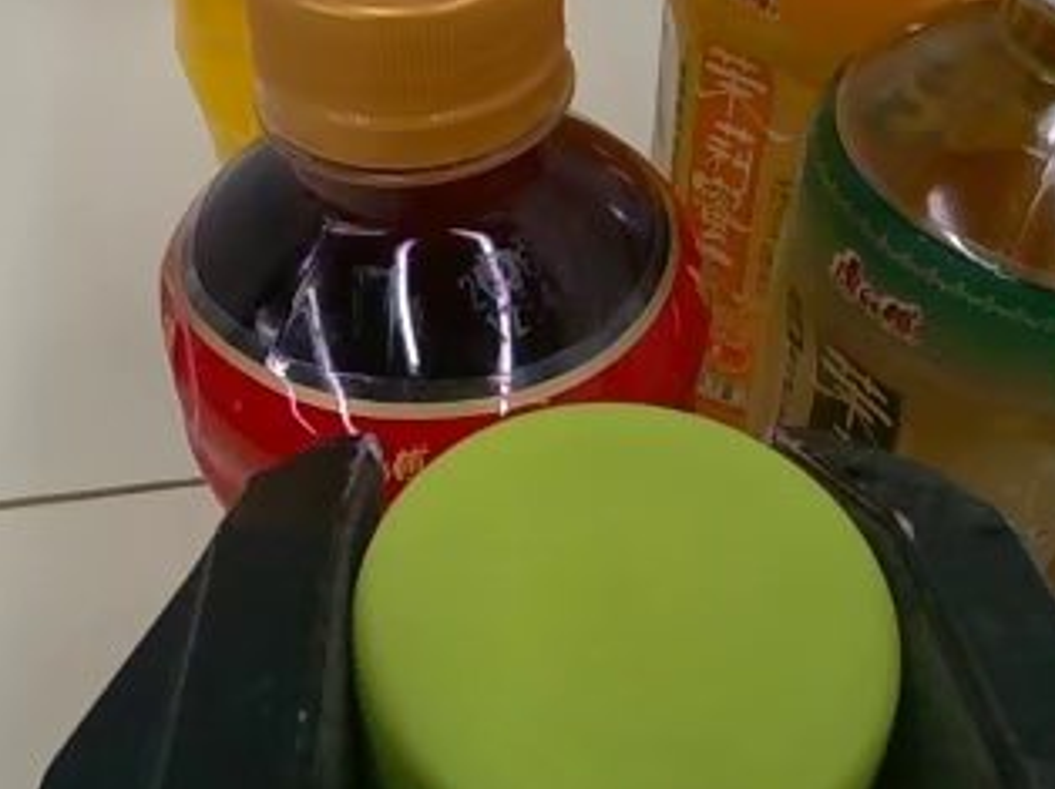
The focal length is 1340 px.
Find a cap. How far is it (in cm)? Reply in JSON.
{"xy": [626, 629], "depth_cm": 7.3}
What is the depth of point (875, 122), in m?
0.154
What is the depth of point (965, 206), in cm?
14.3
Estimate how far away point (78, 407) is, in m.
0.287
